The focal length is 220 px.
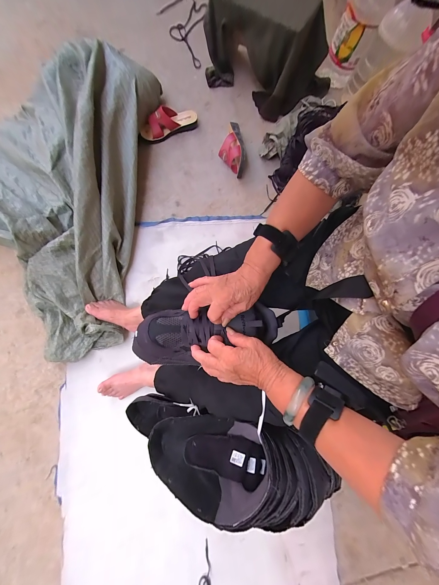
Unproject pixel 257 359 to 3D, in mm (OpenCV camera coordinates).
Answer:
(54, 94, 307)

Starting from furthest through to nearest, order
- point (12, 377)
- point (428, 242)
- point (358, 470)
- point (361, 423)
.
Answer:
point (12, 377), point (361, 423), point (358, 470), point (428, 242)

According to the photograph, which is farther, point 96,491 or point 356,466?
point 96,491

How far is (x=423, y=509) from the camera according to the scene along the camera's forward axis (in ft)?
0.584

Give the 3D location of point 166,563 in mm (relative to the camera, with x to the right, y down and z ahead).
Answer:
(-148, 757, 615)

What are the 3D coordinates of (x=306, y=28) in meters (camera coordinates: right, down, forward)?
(0.301, -0.910, 0.759)

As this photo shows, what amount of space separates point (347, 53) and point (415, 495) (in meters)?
1.343

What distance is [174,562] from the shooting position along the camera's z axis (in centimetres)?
61.8

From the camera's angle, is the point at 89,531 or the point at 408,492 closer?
the point at 408,492

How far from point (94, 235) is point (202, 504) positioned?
0.736 m

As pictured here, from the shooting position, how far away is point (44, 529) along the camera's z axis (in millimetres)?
629

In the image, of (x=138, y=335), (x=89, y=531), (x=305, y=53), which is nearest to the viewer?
(x=138, y=335)

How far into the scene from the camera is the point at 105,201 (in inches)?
27.68

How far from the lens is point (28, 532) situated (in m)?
0.625

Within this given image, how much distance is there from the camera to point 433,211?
17.4 cm

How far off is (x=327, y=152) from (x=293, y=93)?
94.2 cm

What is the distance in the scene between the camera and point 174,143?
913mm

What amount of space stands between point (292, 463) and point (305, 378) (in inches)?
9.50

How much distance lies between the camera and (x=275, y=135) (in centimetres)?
82.5

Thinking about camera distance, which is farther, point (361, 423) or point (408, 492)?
point (361, 423)

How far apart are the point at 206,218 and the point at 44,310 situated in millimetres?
639

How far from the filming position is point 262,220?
0.832 meters

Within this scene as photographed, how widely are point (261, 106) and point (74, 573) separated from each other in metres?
1.664
